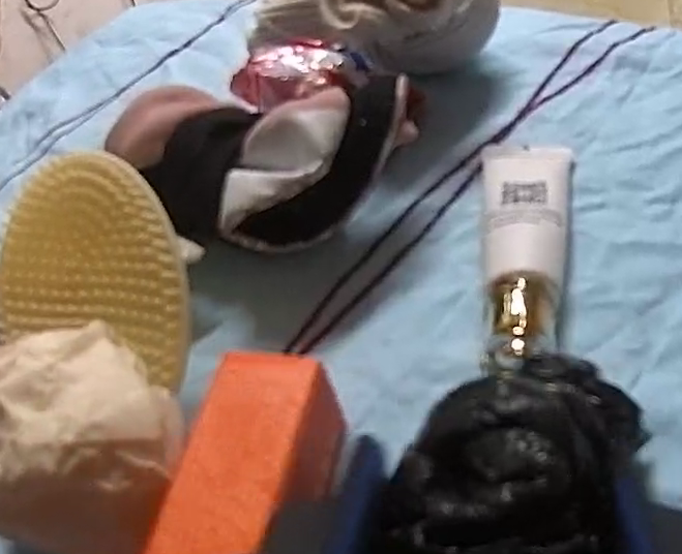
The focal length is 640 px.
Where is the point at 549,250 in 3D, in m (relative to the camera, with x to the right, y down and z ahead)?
(0.052, -0.007, 0.153)

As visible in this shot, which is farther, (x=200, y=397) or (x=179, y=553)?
(x=200, y=397)

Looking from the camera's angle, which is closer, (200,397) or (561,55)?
(200,397)

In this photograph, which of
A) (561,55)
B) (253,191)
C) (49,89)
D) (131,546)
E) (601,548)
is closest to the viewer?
(601,548)

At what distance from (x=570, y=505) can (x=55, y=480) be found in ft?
0.31

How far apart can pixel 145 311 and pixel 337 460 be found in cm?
5.8

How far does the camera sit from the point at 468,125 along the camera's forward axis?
21.4 centimetres

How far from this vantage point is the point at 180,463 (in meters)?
0.12

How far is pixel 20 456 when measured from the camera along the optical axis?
0.364 ft

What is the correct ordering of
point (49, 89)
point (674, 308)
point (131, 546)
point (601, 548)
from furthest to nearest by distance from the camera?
point (49, 89)
point (674, 308)
point (131, 546)
point (601, 548)

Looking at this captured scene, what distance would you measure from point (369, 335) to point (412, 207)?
0.159ft

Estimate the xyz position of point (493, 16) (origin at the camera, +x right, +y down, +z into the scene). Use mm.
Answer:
(54, -100, 224)

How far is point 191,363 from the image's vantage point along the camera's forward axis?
0.17 meters

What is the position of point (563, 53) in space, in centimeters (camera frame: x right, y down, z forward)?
(8.5, -9.1, 23.3)

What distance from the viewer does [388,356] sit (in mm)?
158

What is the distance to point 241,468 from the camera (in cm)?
11.7

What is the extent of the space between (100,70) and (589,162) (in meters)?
0.28

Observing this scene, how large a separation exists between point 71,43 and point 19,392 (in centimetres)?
129.5

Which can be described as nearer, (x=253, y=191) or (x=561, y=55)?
(x=253, y=191)

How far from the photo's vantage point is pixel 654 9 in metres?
1.74

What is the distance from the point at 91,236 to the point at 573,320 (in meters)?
0.13

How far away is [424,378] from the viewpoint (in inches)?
5.91

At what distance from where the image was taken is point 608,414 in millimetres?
108
